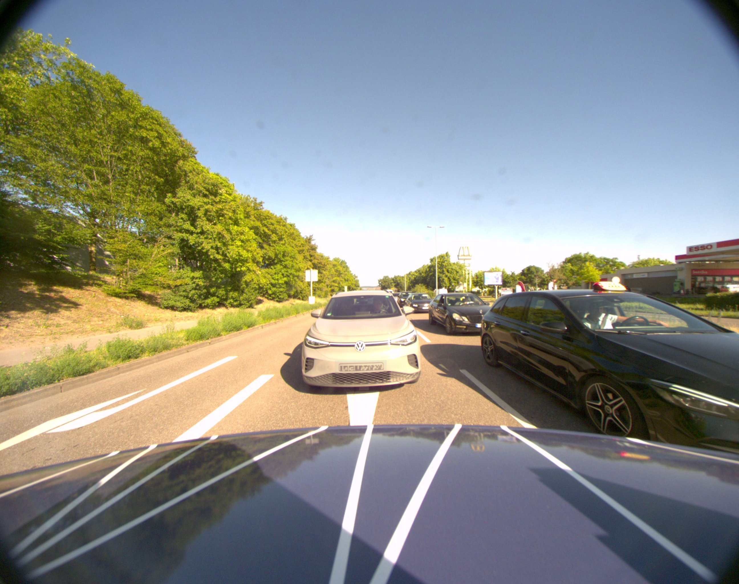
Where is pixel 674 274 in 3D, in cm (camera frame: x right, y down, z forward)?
(4186, -286, 3582)

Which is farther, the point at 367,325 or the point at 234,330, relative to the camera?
the point at 234,330

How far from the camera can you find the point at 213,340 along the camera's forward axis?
906 centimetres

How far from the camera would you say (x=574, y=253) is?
68160mm

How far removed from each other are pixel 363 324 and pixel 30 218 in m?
15.3

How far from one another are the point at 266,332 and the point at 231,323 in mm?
1967

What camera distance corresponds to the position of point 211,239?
14493mm

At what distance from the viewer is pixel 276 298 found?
30487 mm

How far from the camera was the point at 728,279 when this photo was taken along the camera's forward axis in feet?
114

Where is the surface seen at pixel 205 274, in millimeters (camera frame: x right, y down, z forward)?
(-9895, -1235, 15477)

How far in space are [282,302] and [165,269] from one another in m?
15.1

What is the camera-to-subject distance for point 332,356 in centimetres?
359

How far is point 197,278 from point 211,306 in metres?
2.88

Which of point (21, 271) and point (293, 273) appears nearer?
point (21, 271)

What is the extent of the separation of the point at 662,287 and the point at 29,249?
61.5 metres

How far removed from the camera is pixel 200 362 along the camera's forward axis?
6.99 metres

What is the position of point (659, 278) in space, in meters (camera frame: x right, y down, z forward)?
(42.00, -2.42, 37.84)

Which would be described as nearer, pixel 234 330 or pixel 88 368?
pixel 88 368

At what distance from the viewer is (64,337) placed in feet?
27.7

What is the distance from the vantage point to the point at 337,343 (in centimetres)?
384

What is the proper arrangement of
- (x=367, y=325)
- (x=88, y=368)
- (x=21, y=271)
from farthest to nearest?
(x=21, y=271) > (x=88, y=368) > (x=367, y=325)

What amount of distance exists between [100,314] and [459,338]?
48.5 ft

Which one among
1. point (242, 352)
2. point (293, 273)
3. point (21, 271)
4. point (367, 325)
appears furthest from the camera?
point (293, 273)
